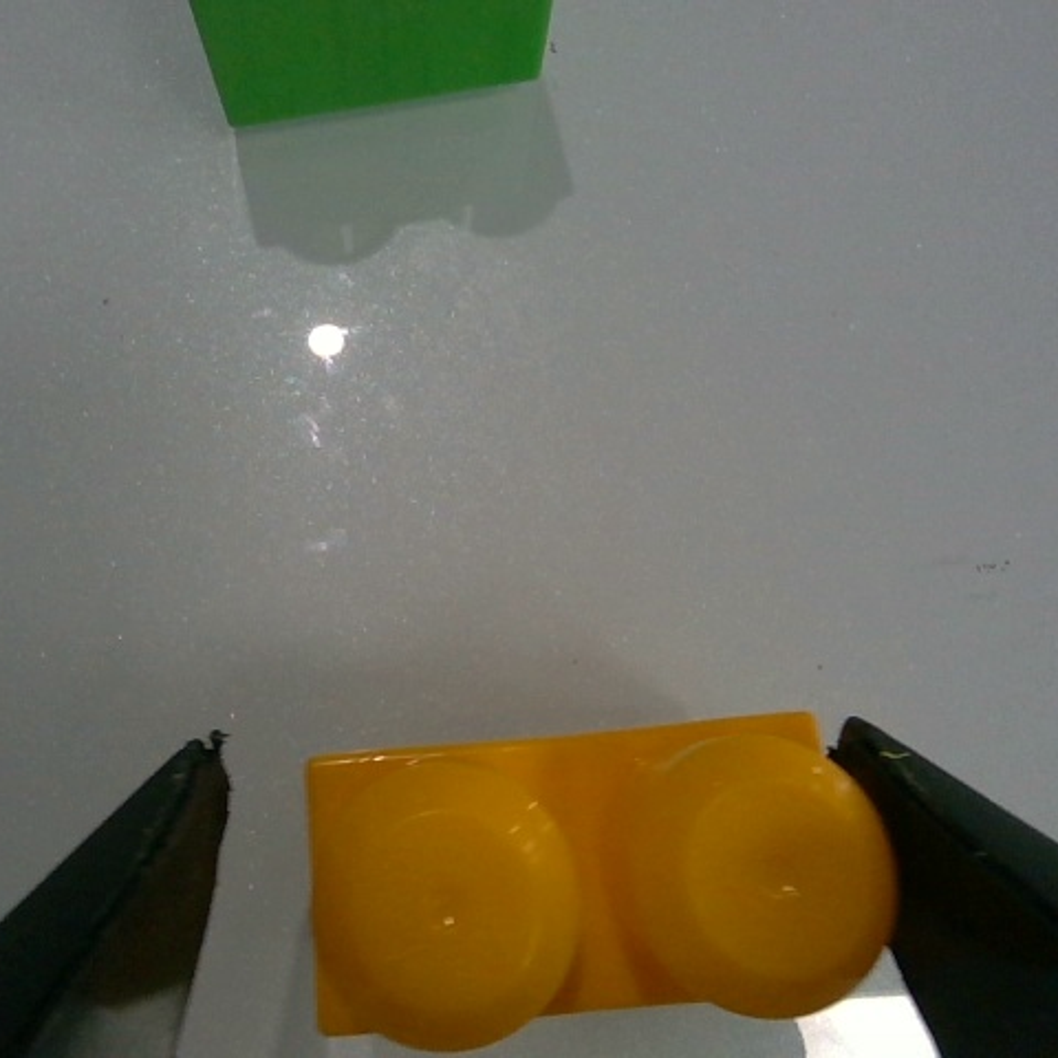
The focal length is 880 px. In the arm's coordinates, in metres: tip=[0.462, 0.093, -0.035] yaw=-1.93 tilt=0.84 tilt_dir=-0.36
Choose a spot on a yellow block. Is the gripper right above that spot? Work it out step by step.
Yellow block: pixel (589, 871)
Spot straight below the gripper: (500, 726)
Error right in the picture: about 0.009 m
Error up in the picture: about -0.016 m
Picture right, in the arm's axes = (cos(yaw), sin(yaw)) = (cos(-1.93), sin(-1.93)) = (-0.352, -0.936)
Picture up, in the arm's axes = (-sin(yaw), cos(yaw)) = (0.936, -0.352)
Move = error right * picture right + error up * picture up = 0.009 * (-0.352, -0.936) + (-0.016) * (0.936, -0.352) = (-0.018, -0.003) m
Target = tip + move = (0.462, 0.093) + (-0.018, -0.003) = (0.444, 0.090) m
Length of the move = sqrt((-0.018)^2 + (-0.003)^2) = 0.018 m
Lined up (within 0.02 m)? 0.018 < 0.02, so yes
